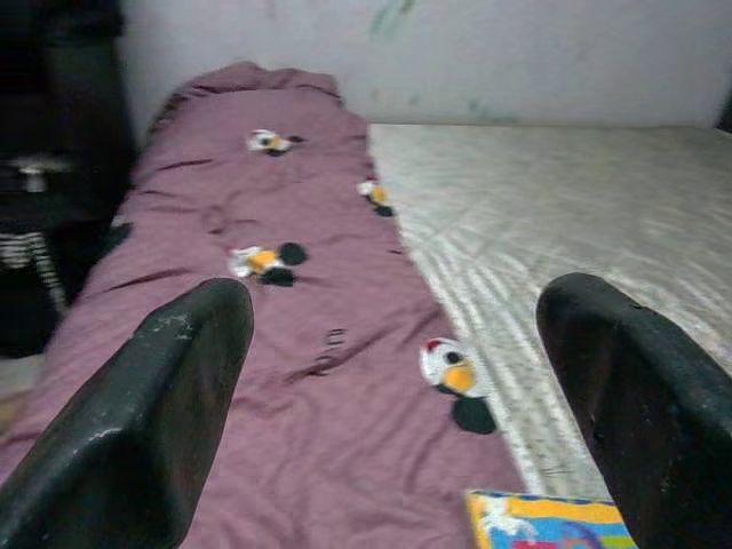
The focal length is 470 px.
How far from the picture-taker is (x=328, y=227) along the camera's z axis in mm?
771

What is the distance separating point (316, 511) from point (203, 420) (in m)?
0.328

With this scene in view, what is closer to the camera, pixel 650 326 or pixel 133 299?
pixel 650 326

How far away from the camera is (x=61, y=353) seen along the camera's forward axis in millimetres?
528

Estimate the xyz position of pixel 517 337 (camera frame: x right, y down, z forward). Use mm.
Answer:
(196, 82, 612)

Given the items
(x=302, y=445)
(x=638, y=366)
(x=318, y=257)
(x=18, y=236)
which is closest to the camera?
(x=638, y=366)

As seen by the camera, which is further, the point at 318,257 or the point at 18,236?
the point at 18,236

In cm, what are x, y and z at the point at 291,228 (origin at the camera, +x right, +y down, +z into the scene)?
(-12.8, -7.8, 76.1)

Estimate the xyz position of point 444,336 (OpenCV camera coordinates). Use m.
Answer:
(0.093, 0.076, 0.578)

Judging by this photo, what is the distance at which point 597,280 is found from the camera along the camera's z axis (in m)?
0.092

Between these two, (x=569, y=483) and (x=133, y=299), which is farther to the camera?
(x=133, y=299)

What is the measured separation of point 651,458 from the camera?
0.066 metres

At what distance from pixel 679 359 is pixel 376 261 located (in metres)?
0.635

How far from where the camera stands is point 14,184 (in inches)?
36.07

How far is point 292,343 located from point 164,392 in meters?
0.488

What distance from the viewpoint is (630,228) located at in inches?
35.05

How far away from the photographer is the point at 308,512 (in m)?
0.361

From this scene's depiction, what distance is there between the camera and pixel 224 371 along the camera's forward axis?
0.088 meters

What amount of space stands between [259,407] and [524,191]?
2.495 feet

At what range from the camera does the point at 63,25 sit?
32.45 inches

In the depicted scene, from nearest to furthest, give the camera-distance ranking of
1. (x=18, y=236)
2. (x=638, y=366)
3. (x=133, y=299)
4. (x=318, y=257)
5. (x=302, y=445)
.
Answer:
(x=638, y=366)
(x=302, y=445)
(x=133, y=299)
(x=318, y=257)
(x=18, y=236)

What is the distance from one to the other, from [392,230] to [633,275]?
0.400m

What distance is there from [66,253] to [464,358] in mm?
840
